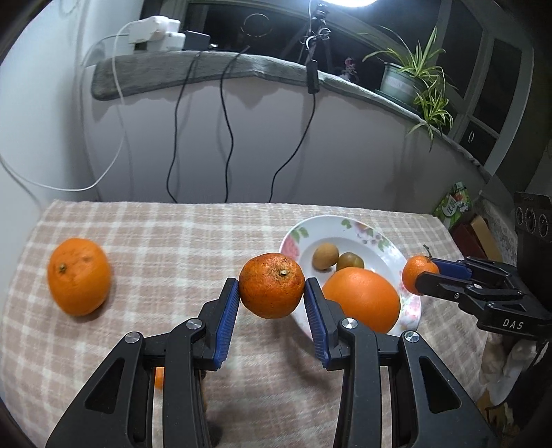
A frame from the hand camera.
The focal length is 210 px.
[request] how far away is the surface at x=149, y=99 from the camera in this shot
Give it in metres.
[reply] 0.286
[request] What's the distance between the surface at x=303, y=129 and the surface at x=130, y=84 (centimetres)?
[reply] 35.6
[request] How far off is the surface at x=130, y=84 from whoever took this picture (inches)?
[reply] 9.6
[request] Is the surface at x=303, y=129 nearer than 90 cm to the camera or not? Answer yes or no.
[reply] yes
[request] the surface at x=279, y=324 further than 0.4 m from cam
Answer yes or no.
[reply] no
